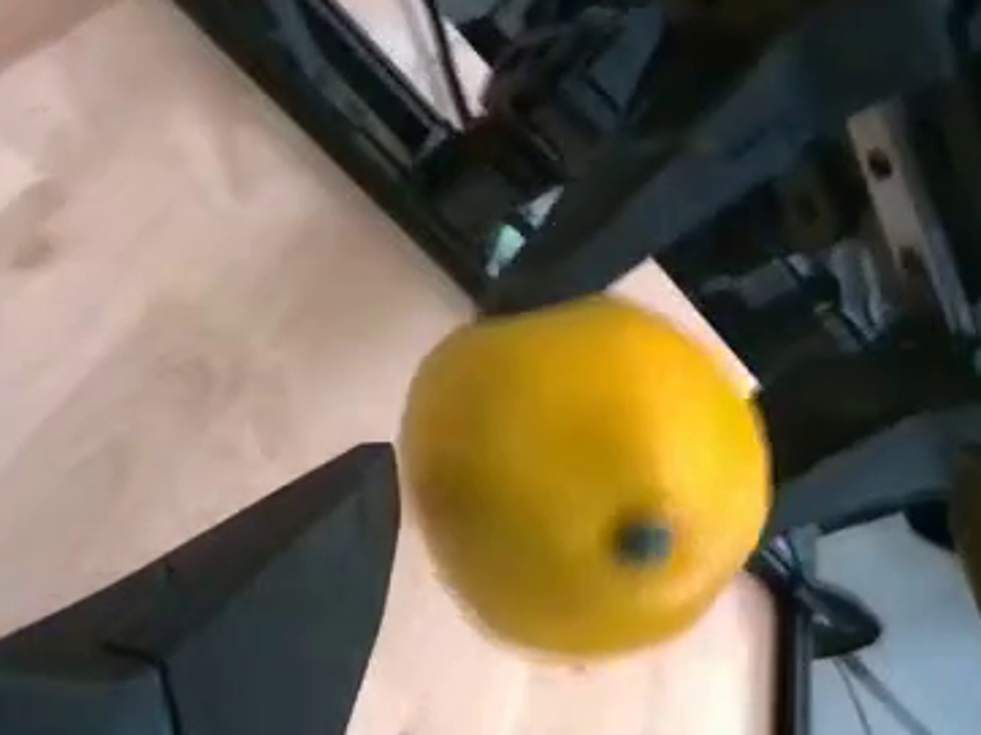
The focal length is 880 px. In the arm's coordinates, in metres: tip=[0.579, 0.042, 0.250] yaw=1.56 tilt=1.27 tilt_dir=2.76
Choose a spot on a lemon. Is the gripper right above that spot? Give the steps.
Lemon: at (581, 440)
Spot straight below the gripper: (675, 475)
Gap right in the picture ≈ -0.013 m
Gap up in the picture ≈ 0.001 m
Picture right, in the arm's axes = (cos(yaw), sin(yaw)) = (cos(1.56), sin(1.56)) = (0.011, 1.000)
Picture up, in the arm's axes = (-sin(yaw), cos(yaw)) = (-1.000, 0.011)
Move = gap right · picture right + gap up · picture up = -0.013 · (0.011, 1.000) + 0.001 · (-1.000, 0.011) = (-0.001, -0.013) m
New position = tip + move = (0.579, 0.042) + (-0.001, -0.013) = (0.578, 0.029) m
Distance to move = √((-0.001)² + (-0.013)²) = 0.013 m
Lined up (within 0.02 m)? 0.013 < 0.02, so yes
